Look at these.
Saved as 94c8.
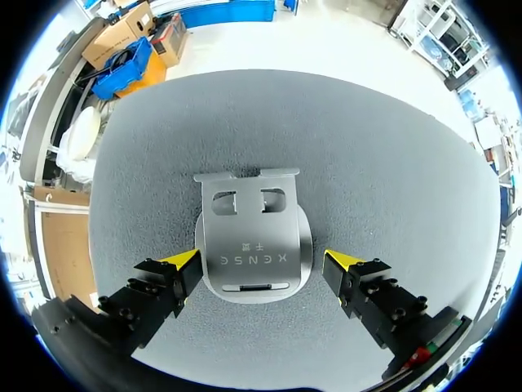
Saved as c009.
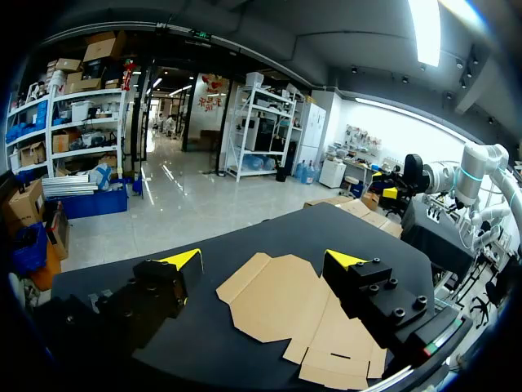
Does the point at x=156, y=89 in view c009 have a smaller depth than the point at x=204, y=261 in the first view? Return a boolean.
False

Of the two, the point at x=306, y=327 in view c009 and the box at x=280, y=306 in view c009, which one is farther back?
box at x=280, y=306 in view c009

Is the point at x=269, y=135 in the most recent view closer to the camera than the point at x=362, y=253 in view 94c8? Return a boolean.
False

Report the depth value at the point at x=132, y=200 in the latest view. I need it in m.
1.768

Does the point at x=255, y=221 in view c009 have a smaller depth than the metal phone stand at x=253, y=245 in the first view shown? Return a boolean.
False

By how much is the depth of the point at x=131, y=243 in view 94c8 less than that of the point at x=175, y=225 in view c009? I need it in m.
1.508

